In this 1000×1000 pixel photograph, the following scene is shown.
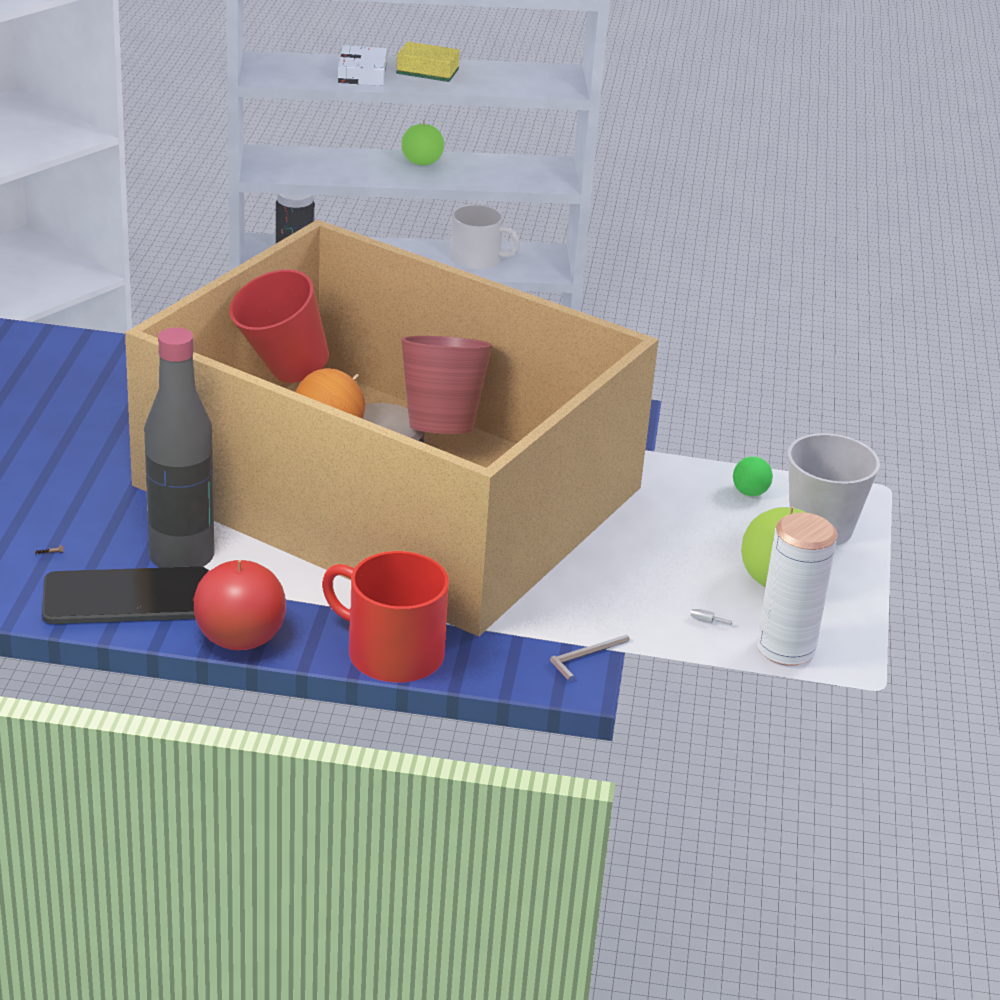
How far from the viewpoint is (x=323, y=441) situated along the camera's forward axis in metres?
1.84

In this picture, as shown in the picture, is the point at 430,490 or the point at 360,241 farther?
the point at 360,241

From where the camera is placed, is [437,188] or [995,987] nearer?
[995,987]

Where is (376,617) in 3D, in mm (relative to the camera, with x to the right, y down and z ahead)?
(-104, 99, 1752)

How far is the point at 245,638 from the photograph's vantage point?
177.5 centimetres

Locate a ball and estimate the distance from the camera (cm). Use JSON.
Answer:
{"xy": [752, 476], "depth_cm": 203.6}

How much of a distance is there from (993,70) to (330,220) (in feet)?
6.00

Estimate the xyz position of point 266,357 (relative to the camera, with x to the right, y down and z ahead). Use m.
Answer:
(-0.227, -0.139, 2.014)

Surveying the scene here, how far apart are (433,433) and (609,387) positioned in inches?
10.74

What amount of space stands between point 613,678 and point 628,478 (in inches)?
11.03

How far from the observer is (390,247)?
2.09 m

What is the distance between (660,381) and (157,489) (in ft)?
6.29

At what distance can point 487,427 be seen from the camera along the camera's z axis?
6.961 ft

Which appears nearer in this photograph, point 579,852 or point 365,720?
point 579,852

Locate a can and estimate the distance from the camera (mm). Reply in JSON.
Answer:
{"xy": [796, 588], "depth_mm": 1787}

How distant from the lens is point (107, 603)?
6.032ft

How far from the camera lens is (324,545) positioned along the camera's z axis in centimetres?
190.1

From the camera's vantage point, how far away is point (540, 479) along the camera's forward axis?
6.045 feet

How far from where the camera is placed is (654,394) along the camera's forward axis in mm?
3628
